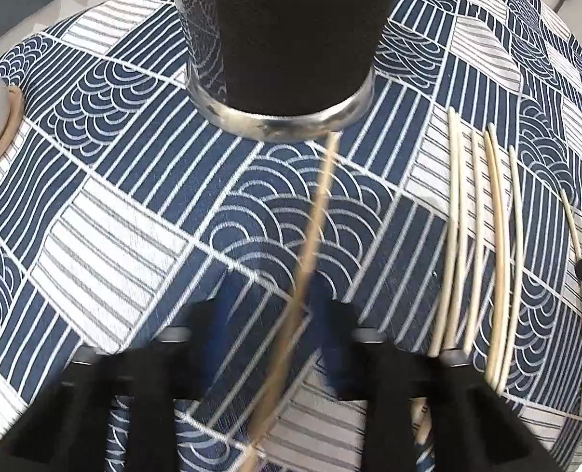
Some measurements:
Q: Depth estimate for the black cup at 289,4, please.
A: 0.08 m
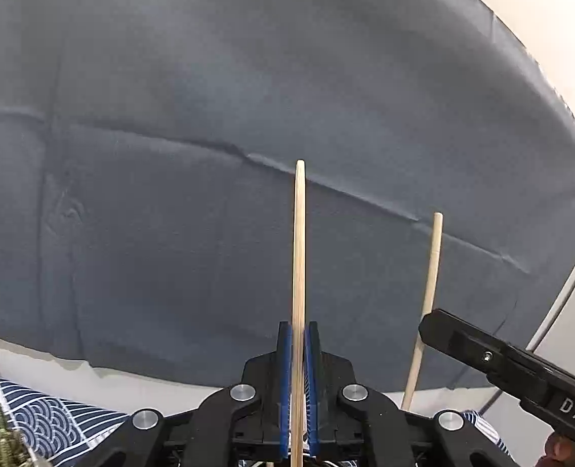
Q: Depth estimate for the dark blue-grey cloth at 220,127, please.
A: 0.26 m
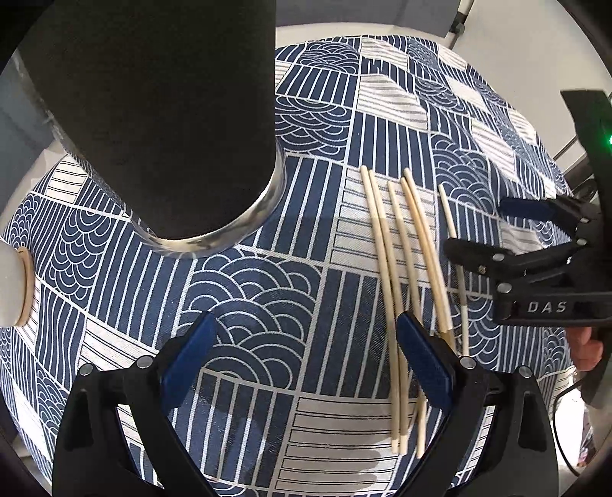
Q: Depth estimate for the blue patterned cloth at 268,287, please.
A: 0.13 m
